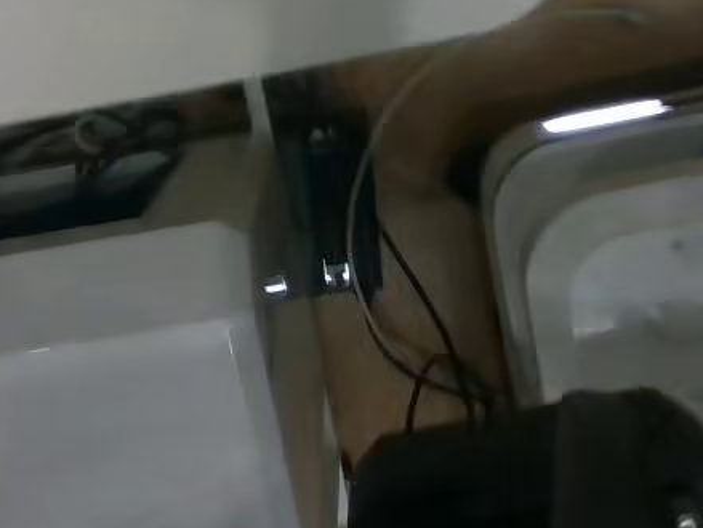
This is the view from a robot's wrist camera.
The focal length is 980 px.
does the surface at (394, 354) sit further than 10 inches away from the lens yes
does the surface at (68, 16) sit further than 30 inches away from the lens no
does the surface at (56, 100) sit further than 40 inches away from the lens no
